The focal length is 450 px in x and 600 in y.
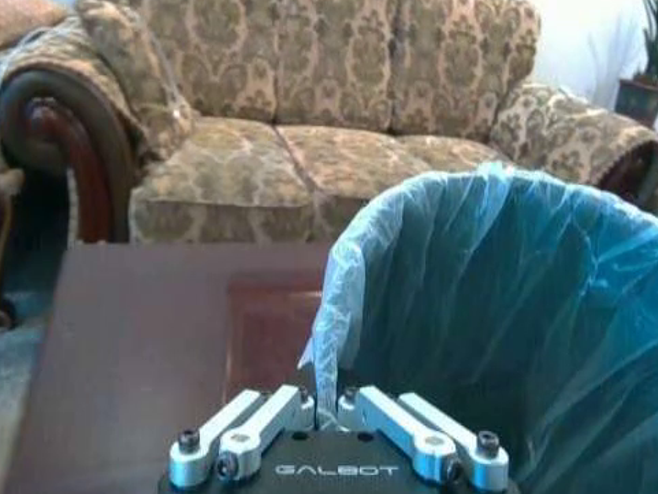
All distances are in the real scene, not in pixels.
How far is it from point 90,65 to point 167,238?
40.2 cm

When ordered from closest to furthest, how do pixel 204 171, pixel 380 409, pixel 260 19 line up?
pixel 380 409
pixel 204 171
pixel 260 19

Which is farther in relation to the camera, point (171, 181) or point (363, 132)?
point (363, 132)

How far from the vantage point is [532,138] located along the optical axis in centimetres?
194.7

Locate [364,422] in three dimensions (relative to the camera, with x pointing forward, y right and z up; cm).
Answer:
(18.6, 1.4, -5.4)

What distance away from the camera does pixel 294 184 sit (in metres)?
1.358

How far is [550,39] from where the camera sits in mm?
2523

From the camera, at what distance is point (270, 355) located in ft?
2.120

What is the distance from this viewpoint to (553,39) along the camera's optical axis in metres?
2.539

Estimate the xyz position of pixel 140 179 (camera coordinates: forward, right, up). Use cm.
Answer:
(121.3, -53.8, 14.3)

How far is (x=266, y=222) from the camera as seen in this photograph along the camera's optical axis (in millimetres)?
1284

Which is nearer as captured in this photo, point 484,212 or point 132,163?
point 484,212

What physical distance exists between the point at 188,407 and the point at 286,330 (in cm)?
19.8

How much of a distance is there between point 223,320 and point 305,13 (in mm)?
1324

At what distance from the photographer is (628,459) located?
0.860ft

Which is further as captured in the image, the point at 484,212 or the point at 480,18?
the point at 480,18

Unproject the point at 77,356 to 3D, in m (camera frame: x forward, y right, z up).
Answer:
(0.587, -0.348, -0.113)

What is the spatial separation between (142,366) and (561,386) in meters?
0.500

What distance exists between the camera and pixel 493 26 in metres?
2.027

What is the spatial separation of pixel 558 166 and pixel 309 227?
108.6 centimetres

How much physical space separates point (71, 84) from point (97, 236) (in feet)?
1.012

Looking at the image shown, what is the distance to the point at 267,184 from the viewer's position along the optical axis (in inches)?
51.42

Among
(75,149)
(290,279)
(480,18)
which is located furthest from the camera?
(480,18)
